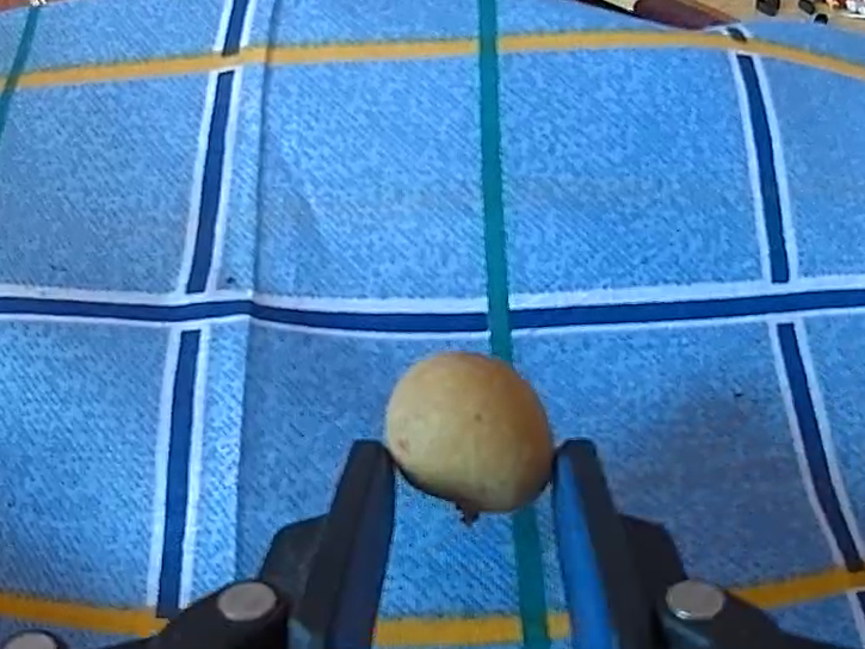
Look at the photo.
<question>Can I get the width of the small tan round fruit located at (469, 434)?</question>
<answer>Best guess: 2.8 cm.</answer>
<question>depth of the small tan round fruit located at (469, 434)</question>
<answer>Estimated at 11.0 cm.</answer>
